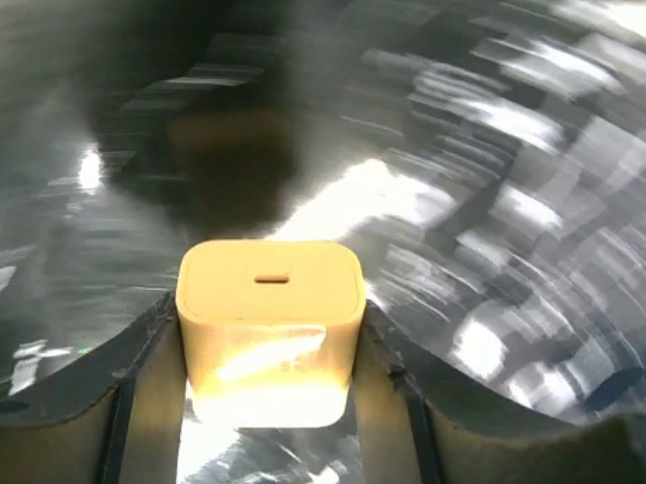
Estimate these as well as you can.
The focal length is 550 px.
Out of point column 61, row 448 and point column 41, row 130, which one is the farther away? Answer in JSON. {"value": "point column 41, row 130"}
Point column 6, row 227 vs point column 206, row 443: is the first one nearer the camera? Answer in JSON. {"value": true}
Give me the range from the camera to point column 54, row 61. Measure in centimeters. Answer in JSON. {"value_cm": 12.5}
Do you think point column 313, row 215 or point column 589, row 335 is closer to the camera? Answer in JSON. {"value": "point column 313, row 215"}
